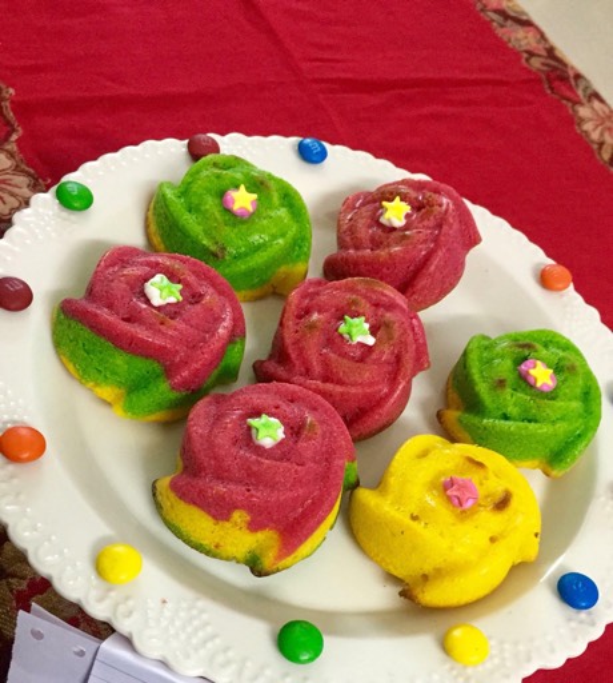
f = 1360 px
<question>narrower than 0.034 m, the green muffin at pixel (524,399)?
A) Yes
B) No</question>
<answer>B</answer>
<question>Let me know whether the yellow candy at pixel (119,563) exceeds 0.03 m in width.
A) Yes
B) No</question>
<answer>B</answer>
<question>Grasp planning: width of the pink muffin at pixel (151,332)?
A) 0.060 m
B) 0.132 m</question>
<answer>A</answer>
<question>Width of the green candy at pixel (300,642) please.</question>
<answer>0.013 m</answer>
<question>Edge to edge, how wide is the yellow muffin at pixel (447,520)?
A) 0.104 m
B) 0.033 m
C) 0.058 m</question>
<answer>C</answer>
